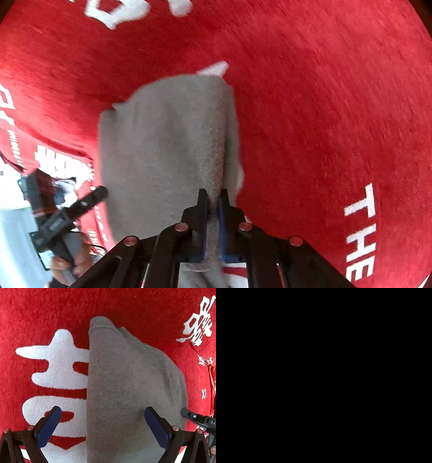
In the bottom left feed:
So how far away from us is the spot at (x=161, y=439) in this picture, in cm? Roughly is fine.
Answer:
7
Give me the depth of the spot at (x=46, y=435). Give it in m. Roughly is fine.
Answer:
0.06
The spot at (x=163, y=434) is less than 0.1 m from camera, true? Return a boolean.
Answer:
True
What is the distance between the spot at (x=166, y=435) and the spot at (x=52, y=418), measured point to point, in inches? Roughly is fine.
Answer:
4
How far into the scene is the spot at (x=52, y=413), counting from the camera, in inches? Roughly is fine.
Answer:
3
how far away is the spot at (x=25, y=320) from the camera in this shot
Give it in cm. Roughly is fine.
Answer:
13
